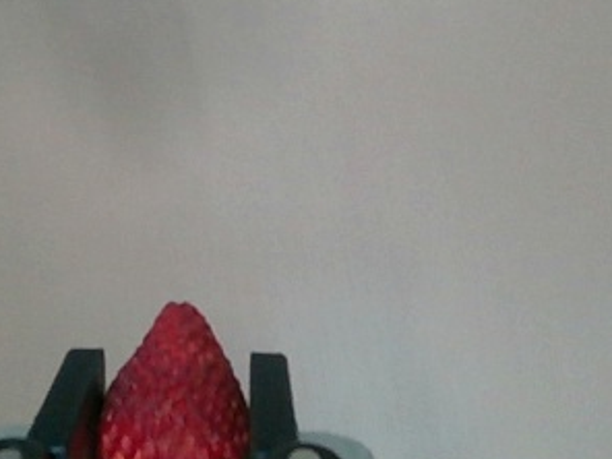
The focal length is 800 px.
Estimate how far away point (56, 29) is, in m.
0.272
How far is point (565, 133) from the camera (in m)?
0.269
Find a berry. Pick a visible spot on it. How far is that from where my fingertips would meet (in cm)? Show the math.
Where the fingertips would meet: pixel (175, 429), depth ≈ 16.4 cm
Berry: pixel (174, 418), depth ≈ 13.3 cm
Ahead = object depth − fingertip depth = 13.3 − 16.4 = -3.1 cm
Right of the fingertips ≈ 0.2 cm
Down from the fingertips ≈ -1.4 cm
Total distance = √(ahead² + right² + down²) = √((-3.1)² + 0.2² + (-1.4)²) = 3.4 cm
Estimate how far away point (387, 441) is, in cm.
27.9
